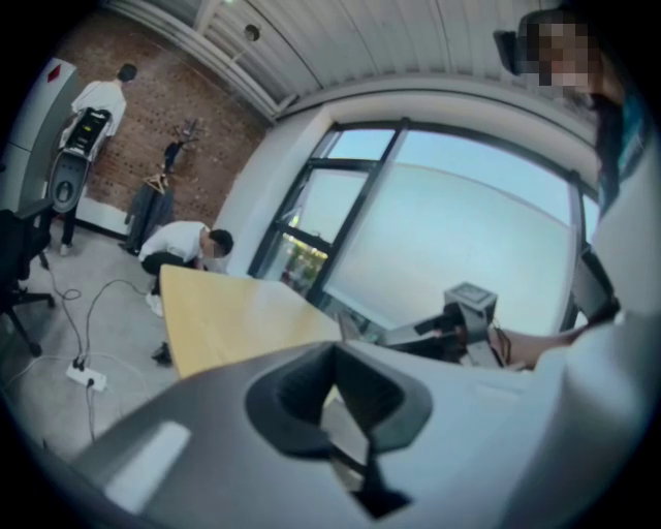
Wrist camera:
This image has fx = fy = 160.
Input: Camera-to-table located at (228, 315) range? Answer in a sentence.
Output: That's 39.6 cm.
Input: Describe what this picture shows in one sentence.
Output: A tilted fisheye view of a room shows a dark gripper in the foreground, a wooden-topped table, a large window, and several people, one of them crouching.
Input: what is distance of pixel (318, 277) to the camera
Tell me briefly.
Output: Maybe 125.2 cm.
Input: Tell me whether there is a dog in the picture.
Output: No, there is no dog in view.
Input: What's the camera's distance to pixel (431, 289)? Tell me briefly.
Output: About 94.6 cm from the camera.
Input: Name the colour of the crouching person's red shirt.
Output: The shirt is white, not red.
